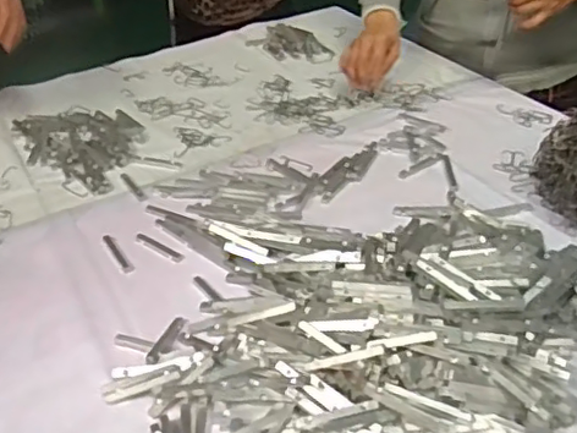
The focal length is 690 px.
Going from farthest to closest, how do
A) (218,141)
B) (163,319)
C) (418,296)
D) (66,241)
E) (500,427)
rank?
(218,141)
(66,241)
(163,319)
(418,296)
(500,427)

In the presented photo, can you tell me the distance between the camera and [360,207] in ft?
2.96

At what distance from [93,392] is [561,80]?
3.245 ft

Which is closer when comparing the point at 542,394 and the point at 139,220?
the point at 542,394

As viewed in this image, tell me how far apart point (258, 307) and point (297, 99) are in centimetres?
55.3

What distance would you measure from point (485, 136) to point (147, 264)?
1.763 feet

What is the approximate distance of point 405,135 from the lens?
1042 millimetres

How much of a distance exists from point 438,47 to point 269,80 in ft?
1.10

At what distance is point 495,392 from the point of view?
24.35 inches

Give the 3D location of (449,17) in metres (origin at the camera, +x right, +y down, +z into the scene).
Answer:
(0.299, -0.370, 1.278)

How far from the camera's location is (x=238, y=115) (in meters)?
1.14

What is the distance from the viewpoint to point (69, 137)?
1.07 meters

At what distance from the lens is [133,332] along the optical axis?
741 mm

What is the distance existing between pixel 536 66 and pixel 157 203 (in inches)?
29.53

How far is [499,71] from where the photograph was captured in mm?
1281

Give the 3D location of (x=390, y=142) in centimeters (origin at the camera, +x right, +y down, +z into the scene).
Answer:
(15.1, -11.0, 102.7)

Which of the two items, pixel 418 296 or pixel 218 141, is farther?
pixel 218 141

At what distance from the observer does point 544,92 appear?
127.1cm

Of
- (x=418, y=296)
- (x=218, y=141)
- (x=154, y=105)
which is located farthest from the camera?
(x=154, y=105)

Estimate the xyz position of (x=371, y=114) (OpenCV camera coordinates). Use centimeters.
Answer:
(13.3, -16.5, 111.1)

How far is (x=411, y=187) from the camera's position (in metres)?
0.93

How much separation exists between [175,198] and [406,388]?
1.436 feet
